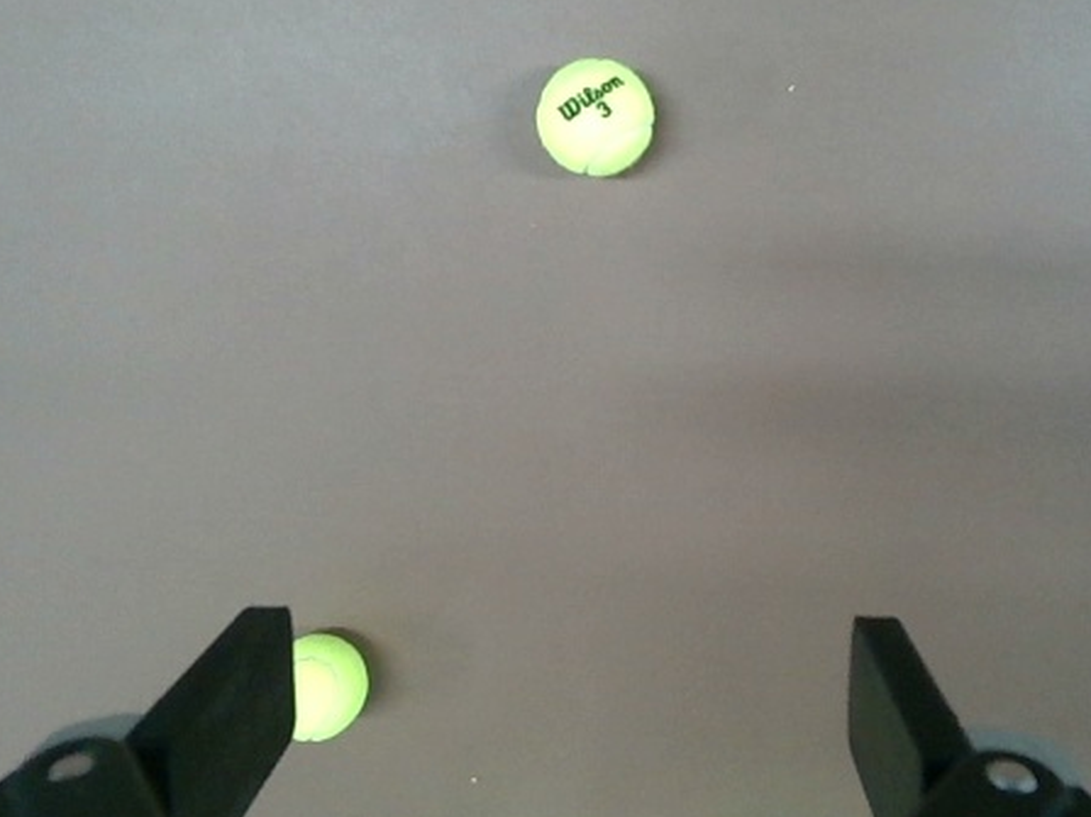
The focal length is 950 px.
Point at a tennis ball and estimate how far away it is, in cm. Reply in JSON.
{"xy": [594, 106], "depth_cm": 53.3}
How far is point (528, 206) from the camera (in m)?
0.604
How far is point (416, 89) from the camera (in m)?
0.591
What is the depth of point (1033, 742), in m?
0.666
